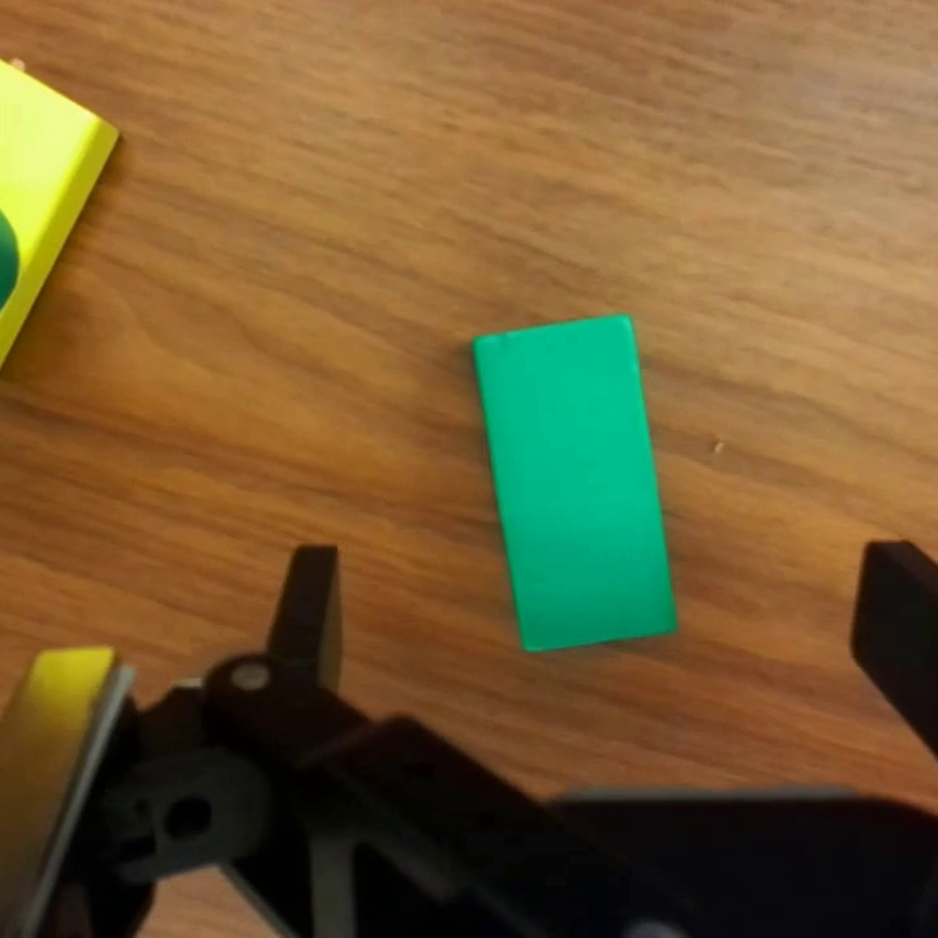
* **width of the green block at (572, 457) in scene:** 3 centimeters
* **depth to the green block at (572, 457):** 17 centimeters
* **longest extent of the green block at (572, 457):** 6 centimeters
